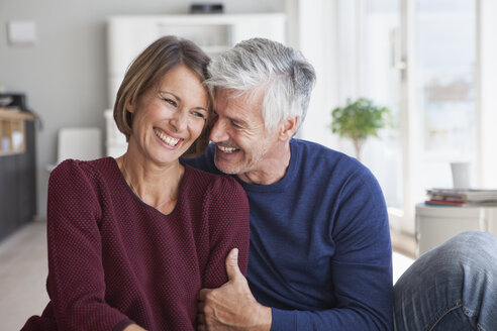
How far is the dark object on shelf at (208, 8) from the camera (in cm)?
675.8
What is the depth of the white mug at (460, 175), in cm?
293.0
